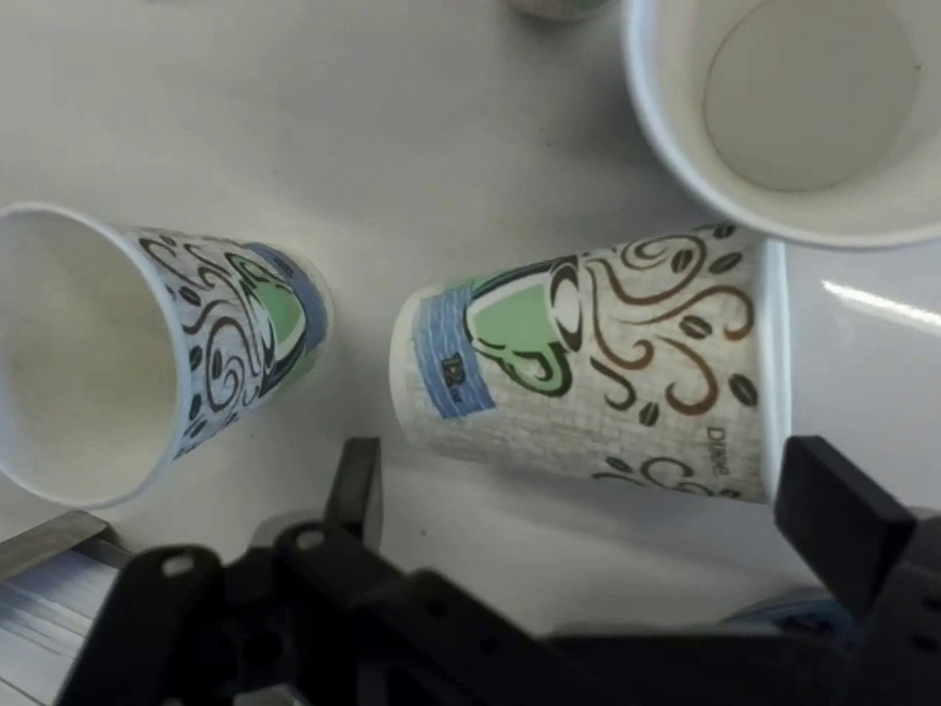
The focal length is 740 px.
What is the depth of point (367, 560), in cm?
11.0
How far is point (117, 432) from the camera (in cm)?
26.1
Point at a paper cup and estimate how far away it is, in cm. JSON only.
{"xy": [127, 333], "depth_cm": 27.6}
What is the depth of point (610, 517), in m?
0.29
